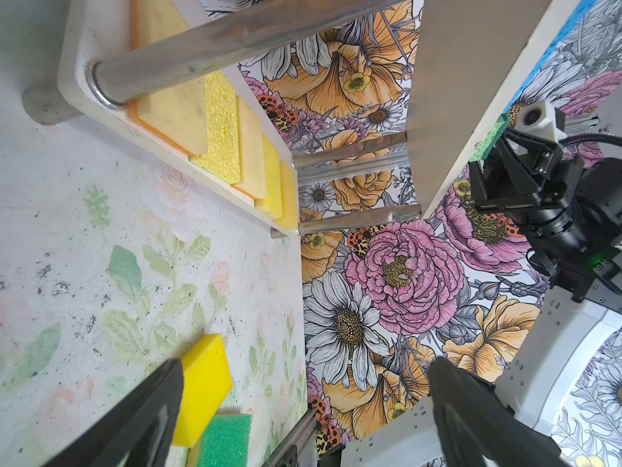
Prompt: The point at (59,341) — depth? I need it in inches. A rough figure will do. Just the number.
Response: 8

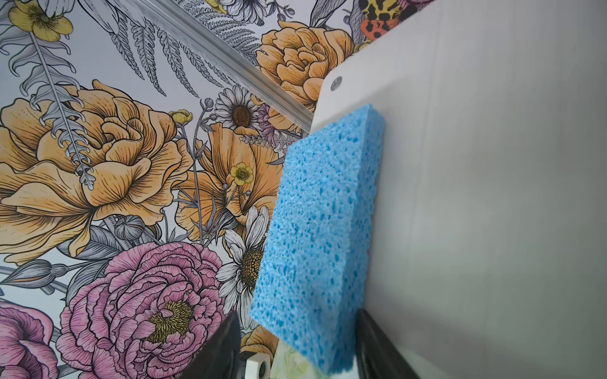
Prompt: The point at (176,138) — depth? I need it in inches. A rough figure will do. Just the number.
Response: 19

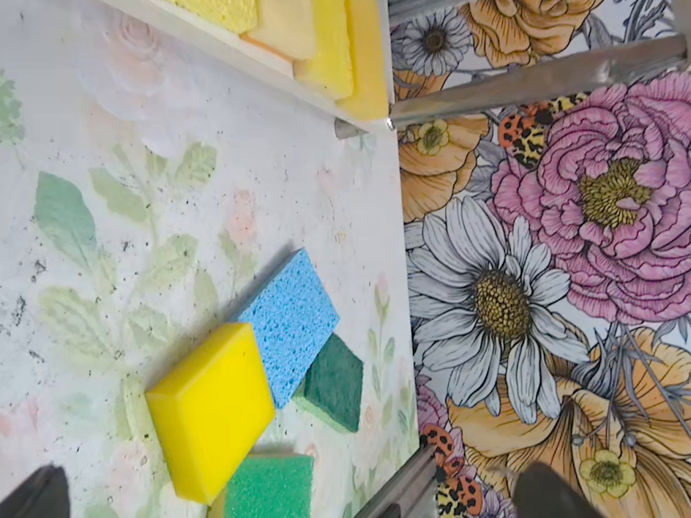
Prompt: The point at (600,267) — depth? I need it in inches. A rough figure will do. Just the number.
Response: 31

